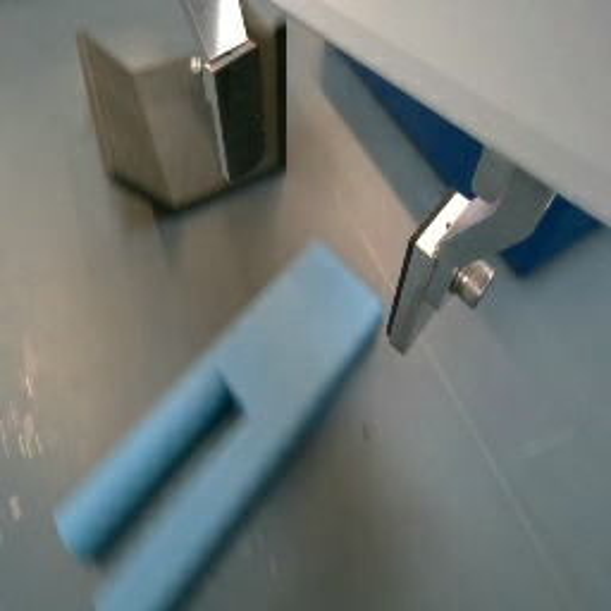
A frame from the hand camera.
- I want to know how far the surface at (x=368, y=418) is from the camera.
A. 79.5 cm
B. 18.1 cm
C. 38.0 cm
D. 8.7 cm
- B.
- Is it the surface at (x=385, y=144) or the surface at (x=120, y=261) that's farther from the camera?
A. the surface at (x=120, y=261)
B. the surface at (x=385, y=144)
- B.
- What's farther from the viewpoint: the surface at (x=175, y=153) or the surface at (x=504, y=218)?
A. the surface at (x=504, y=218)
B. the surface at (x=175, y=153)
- B.
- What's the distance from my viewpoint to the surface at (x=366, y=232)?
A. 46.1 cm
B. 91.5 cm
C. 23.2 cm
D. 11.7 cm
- C.
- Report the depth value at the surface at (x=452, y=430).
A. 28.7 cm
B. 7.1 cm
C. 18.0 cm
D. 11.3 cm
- C.
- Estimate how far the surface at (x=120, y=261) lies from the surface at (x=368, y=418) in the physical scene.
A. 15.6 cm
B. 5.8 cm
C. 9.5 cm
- A.
